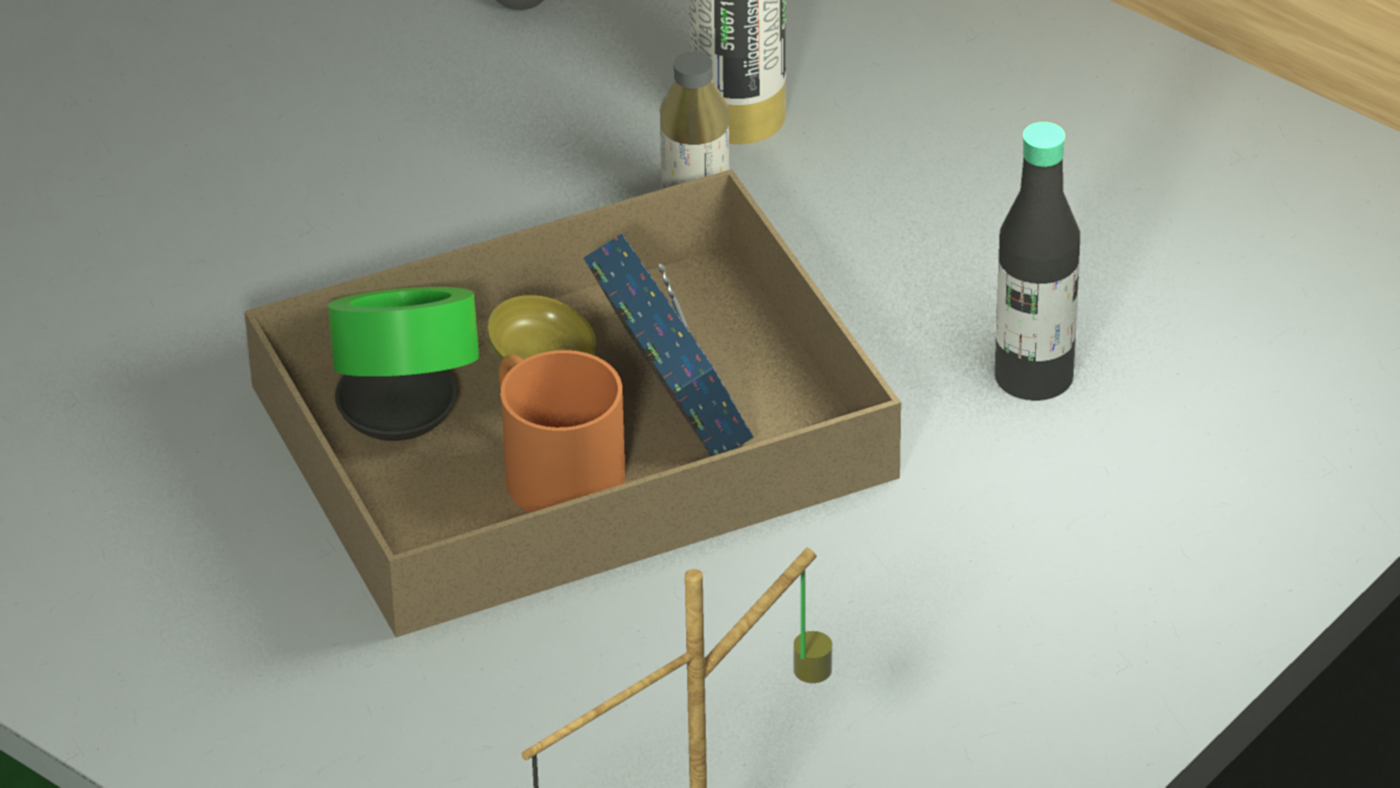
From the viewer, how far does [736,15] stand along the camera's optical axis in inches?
148.28

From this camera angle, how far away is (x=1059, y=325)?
3.570m

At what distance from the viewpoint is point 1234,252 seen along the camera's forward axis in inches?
147.29

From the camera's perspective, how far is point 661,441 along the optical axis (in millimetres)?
3582

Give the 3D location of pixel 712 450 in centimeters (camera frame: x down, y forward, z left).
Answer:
(4.2, 355.4, -0.9)

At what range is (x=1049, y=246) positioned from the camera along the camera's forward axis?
3519mm

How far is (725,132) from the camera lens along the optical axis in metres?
3.723

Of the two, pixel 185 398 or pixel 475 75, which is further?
pixel 475 75

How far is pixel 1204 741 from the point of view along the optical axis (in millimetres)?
3344

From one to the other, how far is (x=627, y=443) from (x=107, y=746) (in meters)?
0.473

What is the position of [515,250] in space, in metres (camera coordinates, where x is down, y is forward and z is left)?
(-0.109, 3.660, 0.141)

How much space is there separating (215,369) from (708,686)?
510 mm

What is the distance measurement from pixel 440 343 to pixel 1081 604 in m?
0.508

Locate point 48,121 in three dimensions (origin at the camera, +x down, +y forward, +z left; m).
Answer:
(-0.221, 3.887, 0.527)

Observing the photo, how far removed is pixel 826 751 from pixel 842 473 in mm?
263

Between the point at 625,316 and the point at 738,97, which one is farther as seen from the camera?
the point at 738,97

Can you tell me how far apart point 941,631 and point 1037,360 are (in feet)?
0.862

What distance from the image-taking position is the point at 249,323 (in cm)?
358.6

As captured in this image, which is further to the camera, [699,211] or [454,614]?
[699,211]

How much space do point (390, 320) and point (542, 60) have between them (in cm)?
48.5

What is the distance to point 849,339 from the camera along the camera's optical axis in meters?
3.555
